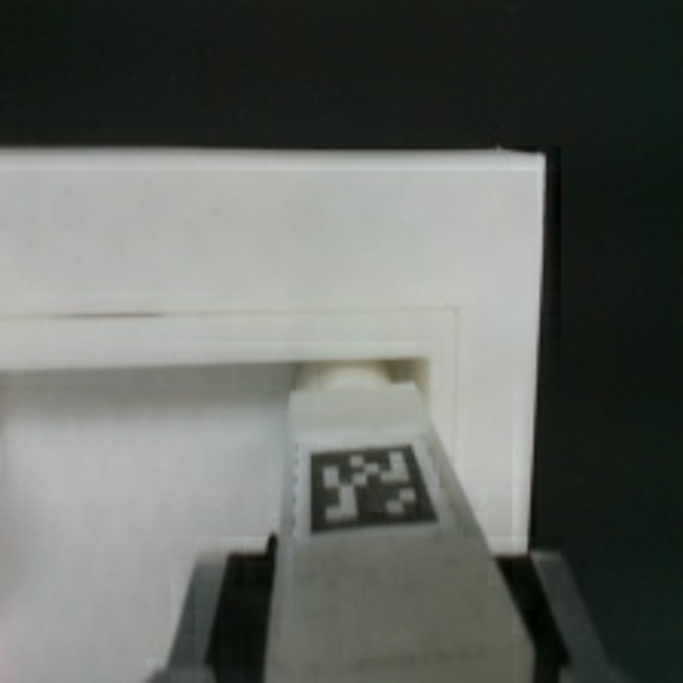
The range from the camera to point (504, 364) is 5 in.
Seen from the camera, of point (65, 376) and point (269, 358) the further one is point (65, 376).
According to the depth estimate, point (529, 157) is 5 in from the camera.
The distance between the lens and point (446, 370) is 5 in.
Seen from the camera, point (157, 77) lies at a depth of 5 in.
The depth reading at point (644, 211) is 6 in.
